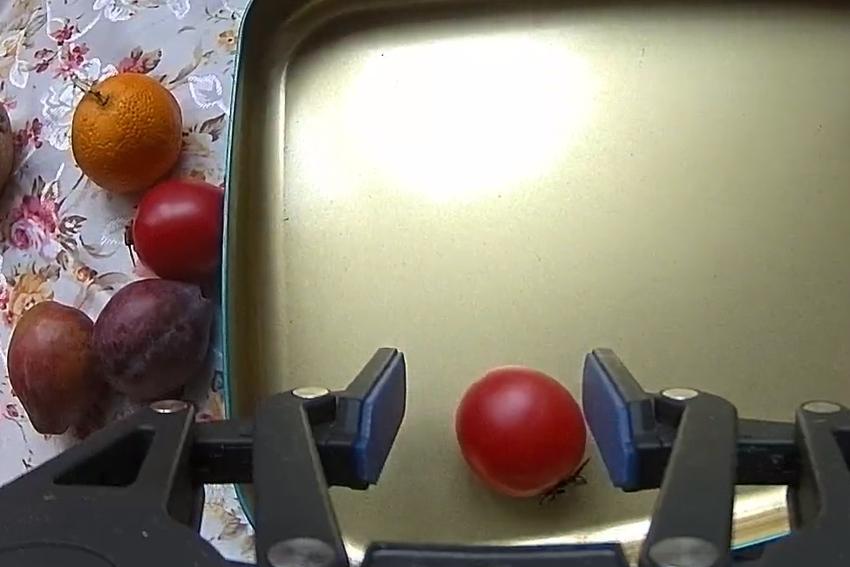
| the red tomato at (521, 428) width | 1.3 in. |
| the plum at (153, 326) ↔ the red tomato at (521, 428) distance | 4.2 in. |
| the red tomato at (521, 428) distance to camera | 6.2 in. |
